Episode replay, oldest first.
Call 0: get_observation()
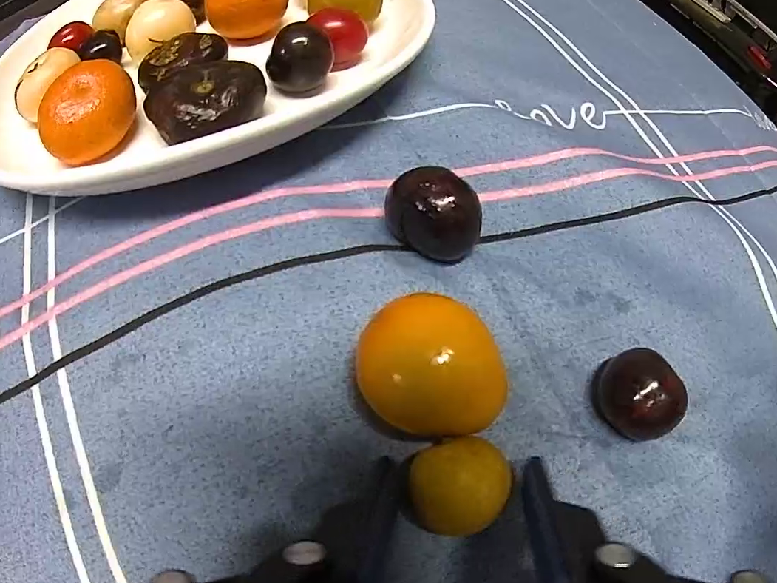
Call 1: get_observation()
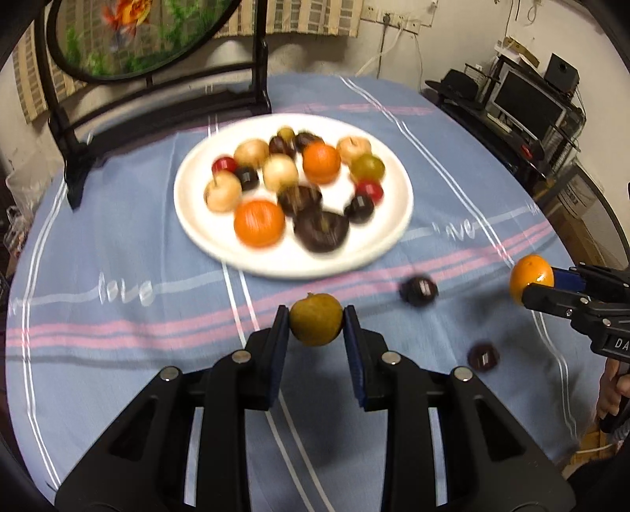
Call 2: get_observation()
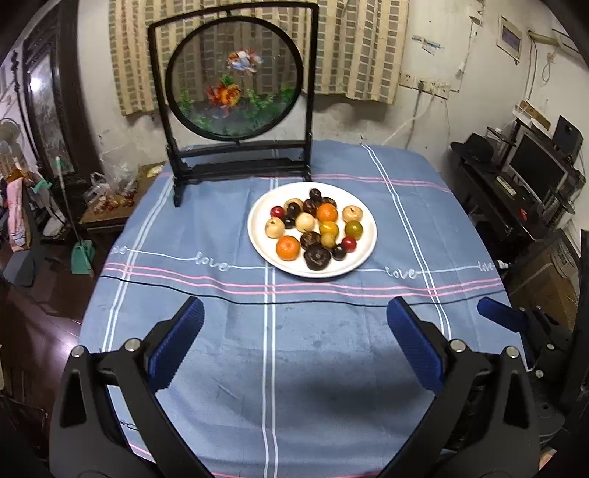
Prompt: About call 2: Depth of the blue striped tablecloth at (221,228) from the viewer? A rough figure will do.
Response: Its depth is about 47 cm.

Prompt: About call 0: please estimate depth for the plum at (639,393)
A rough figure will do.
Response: The depth is 14 cm.

